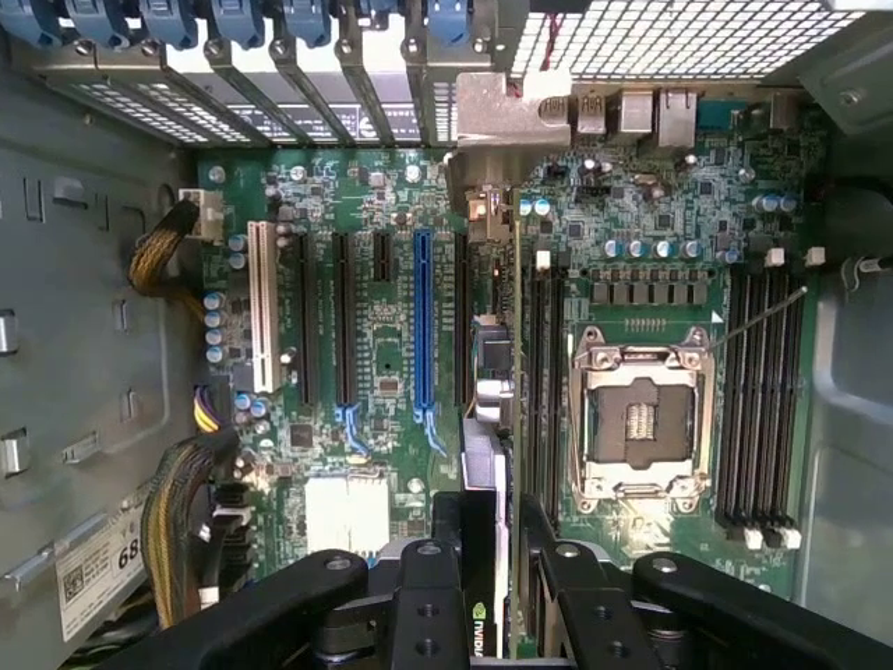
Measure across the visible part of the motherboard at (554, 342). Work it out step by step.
True size: about 31.7 cm
Edges: (206, 330), (811, 352)
Size in pixels = sqrt((811 - 206)^2 + (352 - 330)^2) = 605 px
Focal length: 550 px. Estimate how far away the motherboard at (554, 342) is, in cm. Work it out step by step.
Distance from the camera = focal length * true size / size in pixels = 550 * 31.7 / 605 = 28.8 cm
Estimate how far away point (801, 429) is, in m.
0.295
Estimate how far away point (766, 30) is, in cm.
18.7
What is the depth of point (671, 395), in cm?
29.0
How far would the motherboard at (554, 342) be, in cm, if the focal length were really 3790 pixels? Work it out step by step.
Distance from the camera = focal length * true size / size in pixels = 3790 * 31.7 / 605 = 198.6 cm
